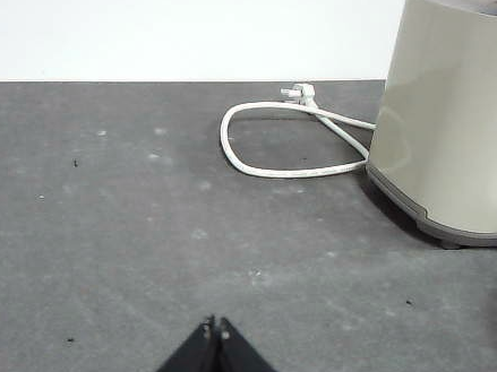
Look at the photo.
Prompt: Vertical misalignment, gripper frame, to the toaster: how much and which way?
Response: 0.2 centimetres up.

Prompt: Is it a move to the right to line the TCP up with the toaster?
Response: Yes.

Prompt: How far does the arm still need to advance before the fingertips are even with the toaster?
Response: About 23.9 centimetres.

